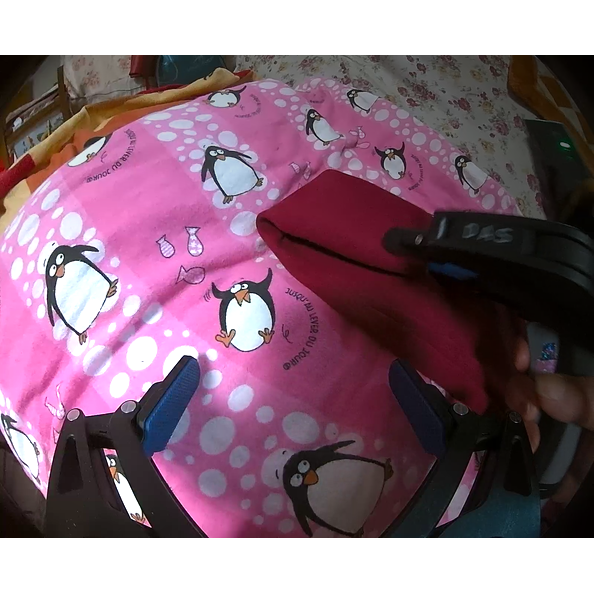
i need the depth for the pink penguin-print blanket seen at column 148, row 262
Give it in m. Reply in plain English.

It's roughly 0.113 m from the lens.

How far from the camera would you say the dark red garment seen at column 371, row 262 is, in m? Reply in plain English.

The depth is 0.151 m.

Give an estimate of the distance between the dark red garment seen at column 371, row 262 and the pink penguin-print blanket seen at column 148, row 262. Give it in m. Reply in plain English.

~0.144 m

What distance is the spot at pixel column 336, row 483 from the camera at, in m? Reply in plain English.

I'd estimate 0.078 m.

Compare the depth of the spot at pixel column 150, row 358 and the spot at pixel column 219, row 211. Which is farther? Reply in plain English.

the spot at pixel column 219, row 211

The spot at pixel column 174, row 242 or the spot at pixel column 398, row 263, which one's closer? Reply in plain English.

The spot at pixel column 174, row 242 is closer.

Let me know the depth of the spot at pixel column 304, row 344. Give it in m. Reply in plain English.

Depth: 0.131 m.

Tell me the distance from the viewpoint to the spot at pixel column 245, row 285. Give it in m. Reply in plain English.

Around 0.148 m.

